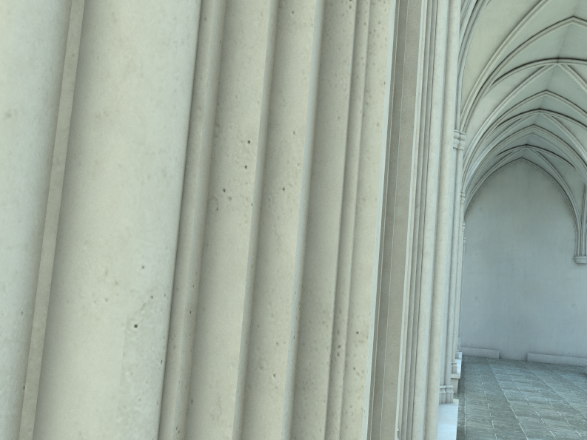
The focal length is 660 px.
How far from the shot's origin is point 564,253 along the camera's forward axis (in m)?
24.8

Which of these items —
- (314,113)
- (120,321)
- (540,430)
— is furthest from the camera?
(540,430)

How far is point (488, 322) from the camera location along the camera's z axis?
989 inches

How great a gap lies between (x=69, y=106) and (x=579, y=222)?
2636 cm

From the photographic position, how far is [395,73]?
1.20 m

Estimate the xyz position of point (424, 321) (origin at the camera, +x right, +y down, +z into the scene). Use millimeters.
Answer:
(876, 678, 4370)

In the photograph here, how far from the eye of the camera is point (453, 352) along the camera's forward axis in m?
13.2

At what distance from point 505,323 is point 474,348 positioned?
1.50 meters

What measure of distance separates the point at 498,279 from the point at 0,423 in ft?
85.5

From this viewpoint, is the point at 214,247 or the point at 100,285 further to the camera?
the point at 214,247

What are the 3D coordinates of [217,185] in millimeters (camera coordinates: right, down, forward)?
(-83, -38, 721)

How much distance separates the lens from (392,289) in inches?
45.8

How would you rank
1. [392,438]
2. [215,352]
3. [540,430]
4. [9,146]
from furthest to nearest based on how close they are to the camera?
[540,430] → [392,438] → [215,352] → [9,146]

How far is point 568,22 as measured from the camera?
1355cm

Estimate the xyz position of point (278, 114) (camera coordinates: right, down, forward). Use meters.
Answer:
(-0.02, -0.12, 0.75)

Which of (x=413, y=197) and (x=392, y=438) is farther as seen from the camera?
(x=413, y=197)

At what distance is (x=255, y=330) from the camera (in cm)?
72

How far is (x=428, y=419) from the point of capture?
4.36 m

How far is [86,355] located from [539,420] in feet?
35.4

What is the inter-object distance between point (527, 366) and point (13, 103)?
23.1m

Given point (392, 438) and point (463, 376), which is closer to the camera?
point (392, 438)

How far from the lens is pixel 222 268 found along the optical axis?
0.71 metres

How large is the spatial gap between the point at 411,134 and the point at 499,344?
83.2 ft
